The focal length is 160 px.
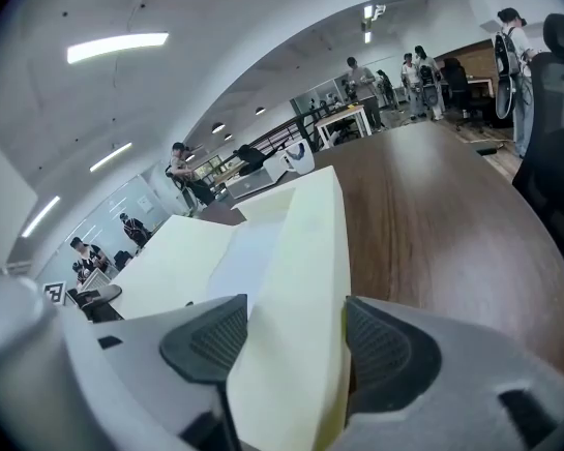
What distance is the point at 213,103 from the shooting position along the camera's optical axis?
258.6 cm

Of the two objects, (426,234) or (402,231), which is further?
(402,231)

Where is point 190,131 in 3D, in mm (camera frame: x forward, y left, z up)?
(3289, 2333, 2331)

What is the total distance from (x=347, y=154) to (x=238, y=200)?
44.8 centimetres

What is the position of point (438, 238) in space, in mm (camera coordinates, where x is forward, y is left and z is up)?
(117, -160, -15)

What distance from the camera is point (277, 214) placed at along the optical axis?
1.048ft

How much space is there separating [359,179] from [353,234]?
0.15m

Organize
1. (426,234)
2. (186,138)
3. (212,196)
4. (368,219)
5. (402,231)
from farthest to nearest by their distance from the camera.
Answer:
(186,138) > (212,196) > (368,219) > (402,231) > (426,234)

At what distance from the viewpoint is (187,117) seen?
2.96 metres

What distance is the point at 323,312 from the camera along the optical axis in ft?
0.28

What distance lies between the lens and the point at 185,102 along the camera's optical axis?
2.66 metres

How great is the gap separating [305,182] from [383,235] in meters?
0.12

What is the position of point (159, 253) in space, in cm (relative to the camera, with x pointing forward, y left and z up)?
(33.9, 30.8, -7.3)

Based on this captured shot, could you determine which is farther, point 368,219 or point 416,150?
point 416,150

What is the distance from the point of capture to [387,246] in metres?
0.15

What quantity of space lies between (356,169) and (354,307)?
33.2cm

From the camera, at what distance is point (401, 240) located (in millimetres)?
143

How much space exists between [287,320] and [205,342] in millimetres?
52

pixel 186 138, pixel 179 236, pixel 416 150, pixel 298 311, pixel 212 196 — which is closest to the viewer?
pixel 298 311

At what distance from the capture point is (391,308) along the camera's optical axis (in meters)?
0.06

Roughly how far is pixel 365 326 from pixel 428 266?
102 millimetres

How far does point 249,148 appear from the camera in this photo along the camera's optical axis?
93.16 inches
